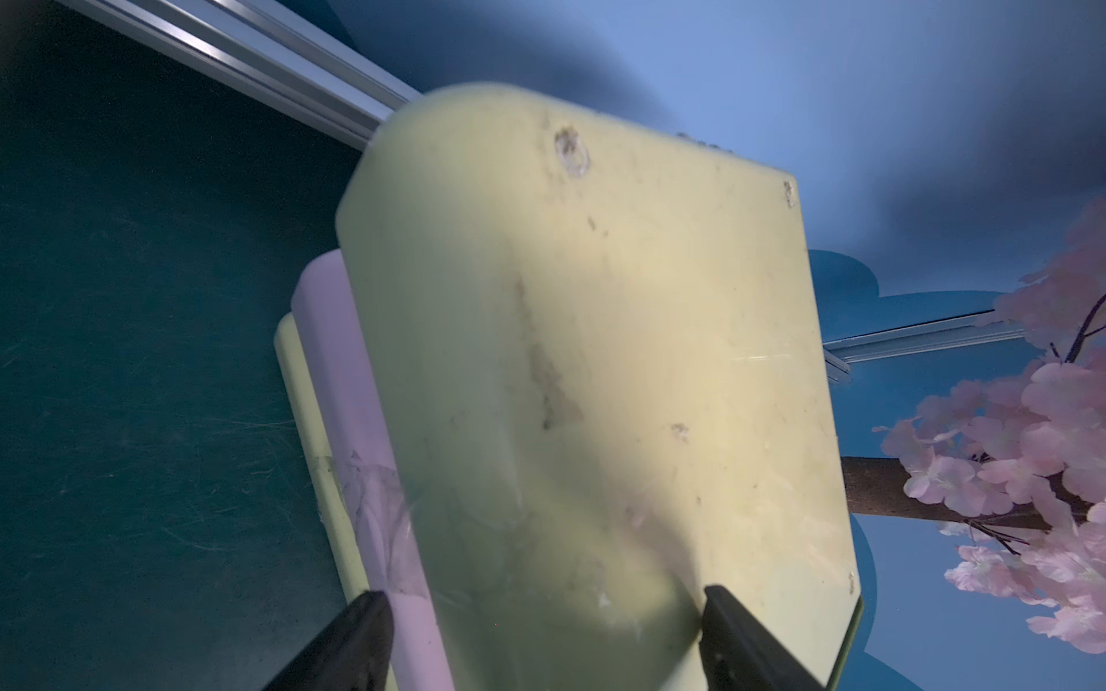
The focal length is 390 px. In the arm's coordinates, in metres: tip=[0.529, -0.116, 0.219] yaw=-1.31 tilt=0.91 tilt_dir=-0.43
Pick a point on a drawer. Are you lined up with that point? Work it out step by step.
Drawer: at (598, 359)
Spot straight below the gripper: (547, 571)
Error right in the image ≈ -0.005 m, ignoring height (the point only appears right of the landing spot because of the viewpoint)
Error up in the image ≈ 0.046 m
Image right, in the arm's axes = (cos(yaw), sin(yaw)) = (cos(-1.31), sin(-1.31)) = (0.258, -0.966)
Image up, in the arm's axes = (-sin(yaw), cos(yaw)) = (0.966, 0.258)
Move = error right × image right + error up × image up = -0.005 × (0.258, -0.966) + 0.046 × (0.966, 0.258) = (0.043, 0.017) m
Goal = tip + move = (0.529, -0.116) + (0.043, 0.017) = (0.572, -0.099) m
Distance to move = √(0.043² + 0.017²) = 0.046 m
Lined up (within 0.02 m)? 0.046 ≥ 0.02, so no
